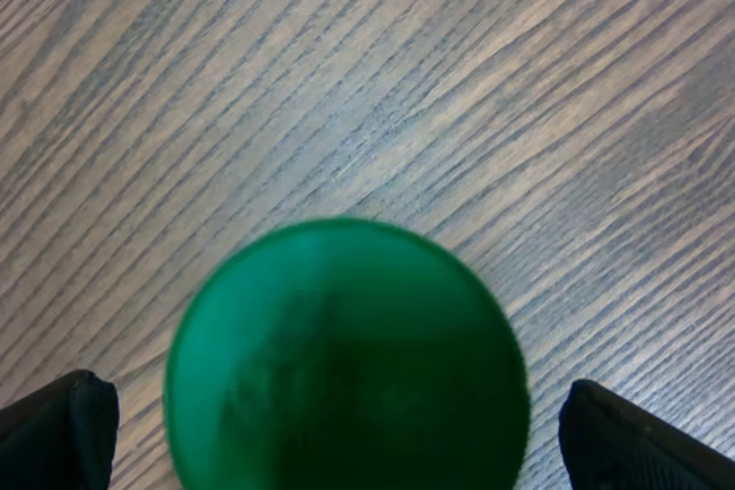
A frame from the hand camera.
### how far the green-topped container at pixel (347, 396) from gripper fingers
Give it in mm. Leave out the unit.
7

